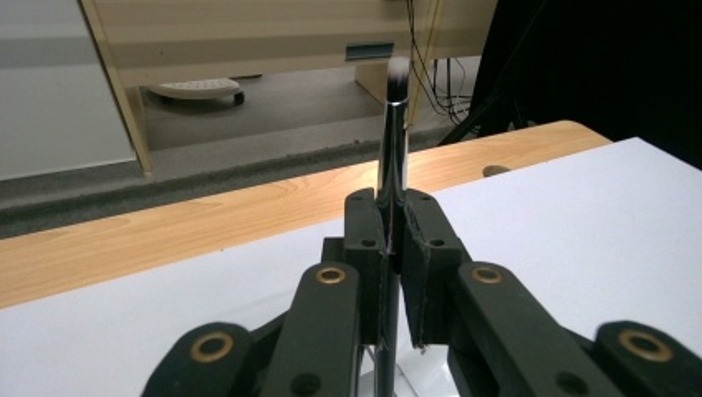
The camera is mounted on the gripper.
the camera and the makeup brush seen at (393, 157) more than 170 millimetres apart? No
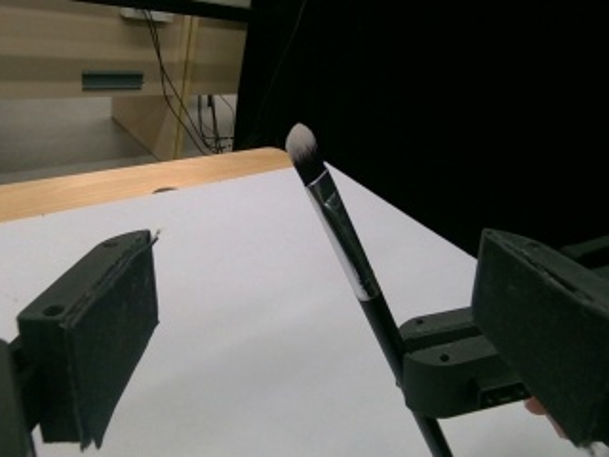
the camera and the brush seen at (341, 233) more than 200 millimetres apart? No
